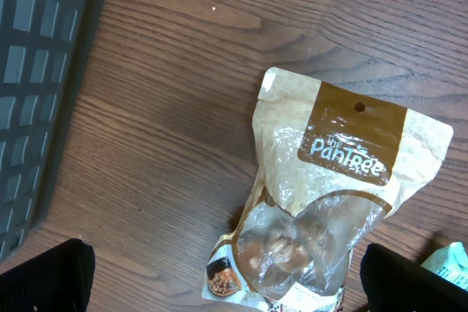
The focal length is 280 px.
the brown Pantree snack pouch at 351,151 sideways distance from gripper = 3.8 inches to the right
the brown Pantree snack pouch at 351,151 camera depth = 8.3 inches
